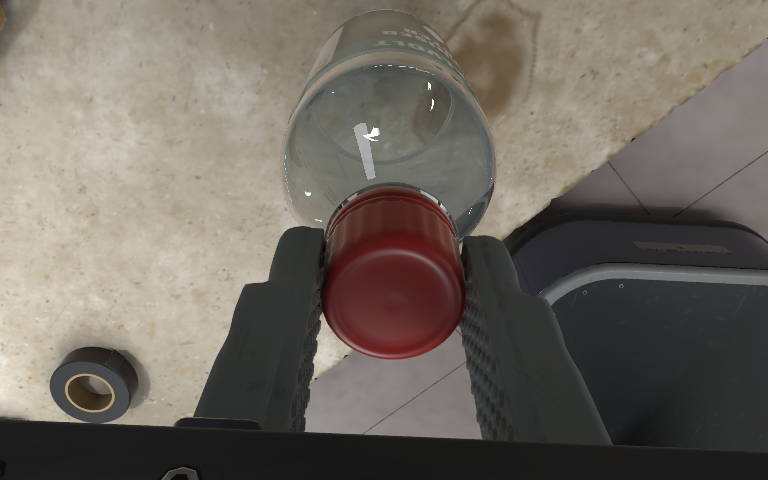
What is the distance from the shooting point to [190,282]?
44.7cm

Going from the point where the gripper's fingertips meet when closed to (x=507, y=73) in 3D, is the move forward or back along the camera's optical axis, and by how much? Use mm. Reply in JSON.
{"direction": "forward", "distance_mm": 222}

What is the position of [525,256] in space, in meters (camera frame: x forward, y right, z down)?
(1.019, 0.224, 0.026)

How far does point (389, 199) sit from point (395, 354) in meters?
0.037

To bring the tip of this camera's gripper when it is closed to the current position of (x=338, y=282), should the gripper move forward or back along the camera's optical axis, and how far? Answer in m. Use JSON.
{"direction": "back", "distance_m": 0.021}

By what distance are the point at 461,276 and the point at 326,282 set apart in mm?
30

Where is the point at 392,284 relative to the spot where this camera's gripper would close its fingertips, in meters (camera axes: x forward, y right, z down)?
(-0.021, 0.000, 0.003)

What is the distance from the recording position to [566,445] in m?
0.076

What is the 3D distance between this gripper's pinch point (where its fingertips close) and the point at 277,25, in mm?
255

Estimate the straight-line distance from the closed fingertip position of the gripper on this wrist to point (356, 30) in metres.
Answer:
0.151

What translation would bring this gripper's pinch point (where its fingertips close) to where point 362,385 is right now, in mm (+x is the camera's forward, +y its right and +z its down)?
(1113, -45, 282)

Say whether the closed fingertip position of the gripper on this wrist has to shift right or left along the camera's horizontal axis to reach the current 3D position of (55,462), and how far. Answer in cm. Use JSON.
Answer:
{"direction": "left", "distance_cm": 3.7}

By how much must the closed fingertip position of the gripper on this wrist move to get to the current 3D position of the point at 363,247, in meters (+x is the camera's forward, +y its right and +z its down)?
(-0.025, -0.006, -0.005)

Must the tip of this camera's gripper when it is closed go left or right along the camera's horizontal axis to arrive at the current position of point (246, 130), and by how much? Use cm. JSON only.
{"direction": "left", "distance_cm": 8.8}

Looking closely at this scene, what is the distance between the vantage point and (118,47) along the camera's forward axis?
1.240 feet

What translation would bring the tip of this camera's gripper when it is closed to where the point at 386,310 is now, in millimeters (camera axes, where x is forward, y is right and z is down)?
(-18, -1, 9)

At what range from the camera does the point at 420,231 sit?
14.2 centimetres

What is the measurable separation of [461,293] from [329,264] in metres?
0.030

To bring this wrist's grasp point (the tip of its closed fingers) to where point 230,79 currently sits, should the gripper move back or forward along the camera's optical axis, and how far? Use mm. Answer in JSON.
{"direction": "forward", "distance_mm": 223}

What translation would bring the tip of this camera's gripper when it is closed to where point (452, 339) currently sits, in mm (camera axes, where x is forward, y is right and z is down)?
(1066, 129, 184)
